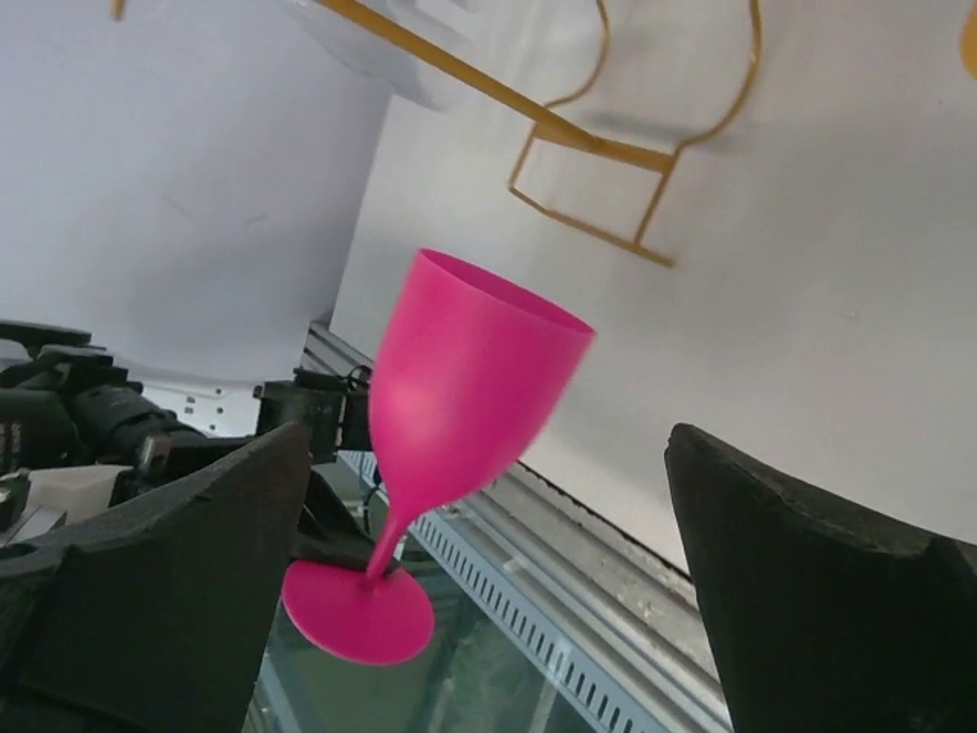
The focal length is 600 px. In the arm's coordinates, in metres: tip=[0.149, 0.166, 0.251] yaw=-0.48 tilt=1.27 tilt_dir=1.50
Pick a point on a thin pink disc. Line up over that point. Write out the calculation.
Thin pink disc: at (382, 625)
Going straight down, the gripper lands at: (864, 451)
Error right in the picture ≈ -0.136 m
Error up in the picture ≈ -0.078 m
Picture right, in the arm's axes = (cos(yaw), sin(yaw)) = (cos(-0.48), sin(-0.48)) = (0.887, -0.462)
Picture up, in the arm's axes = (-sin(yaw), cos(yaw)) = (0.462, 0.887)
Move = error right · picture right + error up · picture up = -0.136 · (0.887, -0.462) + (-0.078) · (0.462, 0.887) = (-0.157, -0.006) m
New position = tip + move = (0.149, 0.166) + (-0.157, -0.006) = (-0.008, 0.160) m
Length of the move = √((-0.157)² + (-0.006)²) = 0.157 m
Lined up before the move (within 0.02 m)? 0.157 ≥ 0.02, so no
